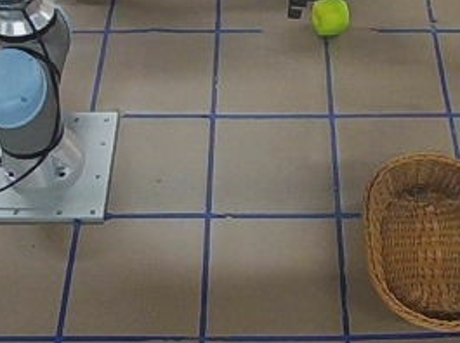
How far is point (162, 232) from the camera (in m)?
1.166
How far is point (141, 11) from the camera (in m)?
1.457
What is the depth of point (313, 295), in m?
1.103
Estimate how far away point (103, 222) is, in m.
1.180
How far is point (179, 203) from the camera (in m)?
1.195
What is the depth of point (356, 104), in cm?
131.3
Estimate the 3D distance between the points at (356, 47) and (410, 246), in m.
0.518
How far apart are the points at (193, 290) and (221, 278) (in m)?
0.052
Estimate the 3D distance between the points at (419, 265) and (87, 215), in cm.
60.5
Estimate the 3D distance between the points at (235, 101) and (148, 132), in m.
0.190
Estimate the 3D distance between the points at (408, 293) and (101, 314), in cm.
52.2
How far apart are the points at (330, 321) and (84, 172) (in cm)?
54.4
